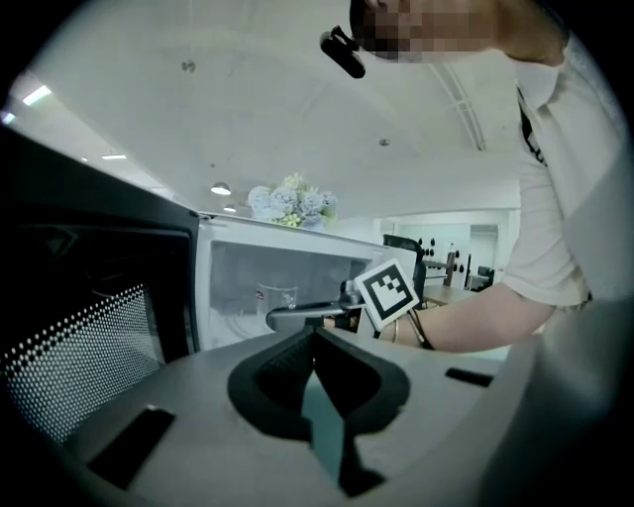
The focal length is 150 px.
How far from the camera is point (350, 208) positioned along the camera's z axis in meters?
4.983

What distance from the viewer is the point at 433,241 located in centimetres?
438.2

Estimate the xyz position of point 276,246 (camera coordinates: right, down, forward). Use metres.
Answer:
(-0.053, -0.008, 0.194)

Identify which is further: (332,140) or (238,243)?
(332,140)

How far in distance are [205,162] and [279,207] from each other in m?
4.850

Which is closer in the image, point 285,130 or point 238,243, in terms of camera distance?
point 238,243

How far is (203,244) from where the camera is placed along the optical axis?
15.2 centimetres

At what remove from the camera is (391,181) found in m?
3.677

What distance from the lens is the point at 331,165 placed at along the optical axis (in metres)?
3.692

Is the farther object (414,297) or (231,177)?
(231,177)

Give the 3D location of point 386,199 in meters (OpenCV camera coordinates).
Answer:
(1.966, -1.480, 3.824)

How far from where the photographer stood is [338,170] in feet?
12.765

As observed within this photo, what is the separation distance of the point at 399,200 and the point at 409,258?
398.2cm

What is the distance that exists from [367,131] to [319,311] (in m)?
3.547

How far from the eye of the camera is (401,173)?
3.382 metres

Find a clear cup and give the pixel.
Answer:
[274,297]

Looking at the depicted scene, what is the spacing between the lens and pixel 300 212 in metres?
0.235

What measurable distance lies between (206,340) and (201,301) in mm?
55
